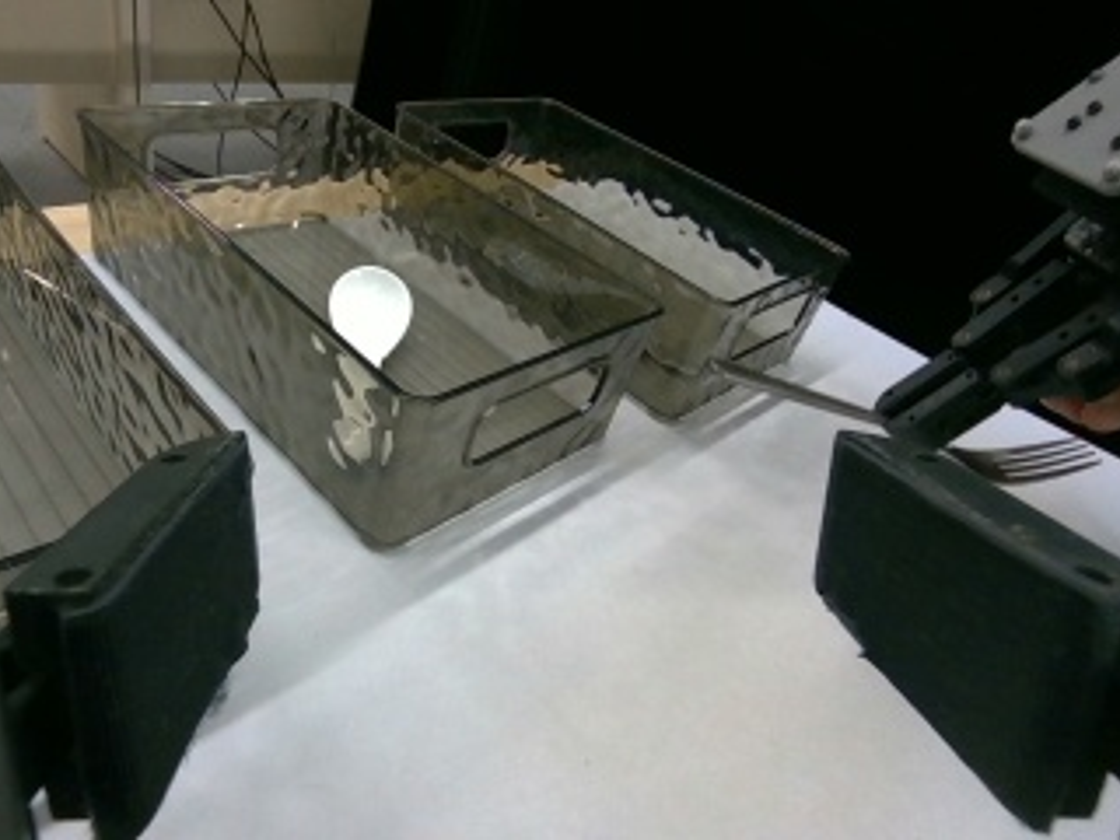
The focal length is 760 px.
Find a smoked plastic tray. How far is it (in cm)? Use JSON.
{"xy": [264, 194], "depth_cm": 46.3}
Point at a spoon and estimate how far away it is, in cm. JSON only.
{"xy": [369, 292], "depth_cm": 39.8}
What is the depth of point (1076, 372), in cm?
27.3
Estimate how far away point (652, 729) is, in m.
0.26
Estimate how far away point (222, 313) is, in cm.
31.9
